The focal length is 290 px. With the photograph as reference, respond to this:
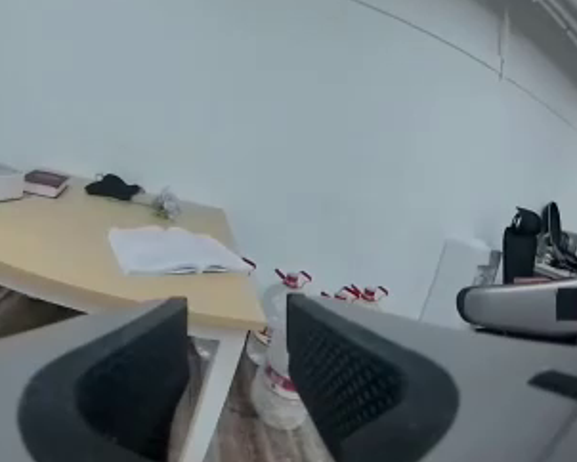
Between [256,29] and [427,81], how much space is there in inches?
44.92

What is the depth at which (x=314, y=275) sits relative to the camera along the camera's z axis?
1753 millimetres

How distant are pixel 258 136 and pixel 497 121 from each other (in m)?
1.89

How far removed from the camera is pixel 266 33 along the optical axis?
4.188 ft

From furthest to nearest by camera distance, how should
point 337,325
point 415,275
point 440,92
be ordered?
point 415,275
point 440,92
point 337,325

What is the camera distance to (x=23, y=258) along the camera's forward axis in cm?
44.0

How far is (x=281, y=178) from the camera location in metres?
1.52

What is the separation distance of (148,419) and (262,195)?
145.3 centimetres

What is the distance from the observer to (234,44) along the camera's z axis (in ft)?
4.08

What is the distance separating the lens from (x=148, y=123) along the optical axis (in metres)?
1.23

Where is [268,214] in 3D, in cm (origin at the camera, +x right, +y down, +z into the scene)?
(-10.5, -8.5, 155.9)

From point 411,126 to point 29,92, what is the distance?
220.9cm

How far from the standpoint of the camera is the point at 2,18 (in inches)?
30.73

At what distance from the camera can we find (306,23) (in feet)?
4.35

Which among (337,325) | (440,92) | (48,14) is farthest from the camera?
(440,92)

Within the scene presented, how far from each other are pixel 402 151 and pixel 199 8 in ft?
4.70

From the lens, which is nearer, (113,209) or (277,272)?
(113,209)

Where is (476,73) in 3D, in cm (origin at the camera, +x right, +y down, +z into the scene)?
(143.5, -105.1, 178.9)

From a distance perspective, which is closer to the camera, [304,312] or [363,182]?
[304,312]

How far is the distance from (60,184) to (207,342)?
797mm

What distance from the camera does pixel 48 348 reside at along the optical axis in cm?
6.1

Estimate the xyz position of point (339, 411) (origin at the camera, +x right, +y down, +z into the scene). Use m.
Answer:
(0.019, 0.063, 0.099)

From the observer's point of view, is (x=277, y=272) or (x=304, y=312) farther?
(x=277, y=272)
